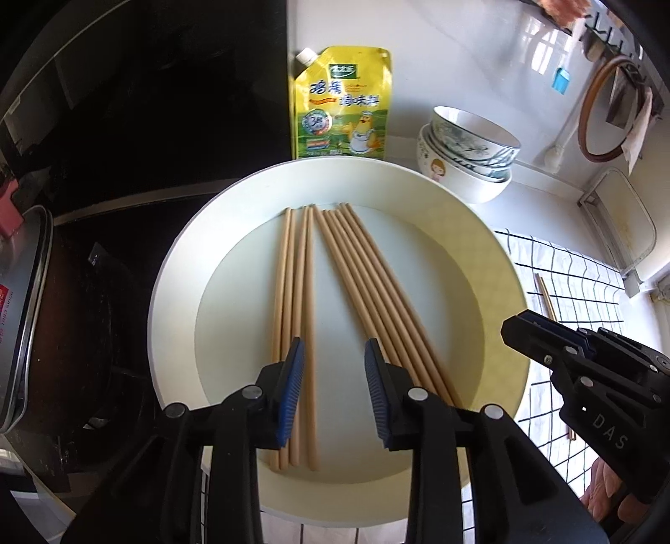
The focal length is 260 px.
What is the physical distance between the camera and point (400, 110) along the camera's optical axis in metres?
0.295

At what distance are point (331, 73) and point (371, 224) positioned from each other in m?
0.201

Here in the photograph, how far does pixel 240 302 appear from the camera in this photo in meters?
0.209

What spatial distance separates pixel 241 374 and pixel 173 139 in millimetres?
278

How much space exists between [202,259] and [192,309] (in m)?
0.043

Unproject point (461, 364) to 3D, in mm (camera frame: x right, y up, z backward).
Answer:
(110, -73, -197)

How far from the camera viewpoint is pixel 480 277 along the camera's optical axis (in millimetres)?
219

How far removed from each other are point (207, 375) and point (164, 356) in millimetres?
46

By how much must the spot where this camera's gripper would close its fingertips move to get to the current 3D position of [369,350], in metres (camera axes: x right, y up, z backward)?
(0.016, 0.003, 0.016)

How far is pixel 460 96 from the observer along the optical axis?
0.871 ft

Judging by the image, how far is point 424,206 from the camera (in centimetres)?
23.8

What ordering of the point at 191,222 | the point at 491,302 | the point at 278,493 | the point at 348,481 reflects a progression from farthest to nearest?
the point at 491,302 > the point at 191,222 > the point at 348,481 > the point at 278,493

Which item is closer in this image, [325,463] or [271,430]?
[271,430]

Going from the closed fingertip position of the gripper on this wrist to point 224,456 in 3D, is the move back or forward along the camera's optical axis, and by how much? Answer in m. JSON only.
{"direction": "back", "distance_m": 0.081}

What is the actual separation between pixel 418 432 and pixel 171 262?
0.186 m

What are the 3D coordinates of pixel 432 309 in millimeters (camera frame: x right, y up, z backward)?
(87, -25, -219)

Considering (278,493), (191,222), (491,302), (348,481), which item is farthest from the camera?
(491,302)

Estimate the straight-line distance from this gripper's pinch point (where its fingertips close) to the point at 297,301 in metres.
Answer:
0.087

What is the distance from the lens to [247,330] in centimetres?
19.9

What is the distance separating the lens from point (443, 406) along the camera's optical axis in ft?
0.227

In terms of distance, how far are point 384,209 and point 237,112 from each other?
0.194 metres

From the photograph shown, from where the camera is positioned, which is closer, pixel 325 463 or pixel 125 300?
pixel 325 463

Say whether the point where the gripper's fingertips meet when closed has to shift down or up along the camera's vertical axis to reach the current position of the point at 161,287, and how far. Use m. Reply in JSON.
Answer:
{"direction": "up", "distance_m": 0.030}

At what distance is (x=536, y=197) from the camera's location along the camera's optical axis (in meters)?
0.373

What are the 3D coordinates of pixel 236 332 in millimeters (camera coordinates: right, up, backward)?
(-81, -42, -197)

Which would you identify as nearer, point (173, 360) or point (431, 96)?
point (173, 360)

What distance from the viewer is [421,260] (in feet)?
0.793
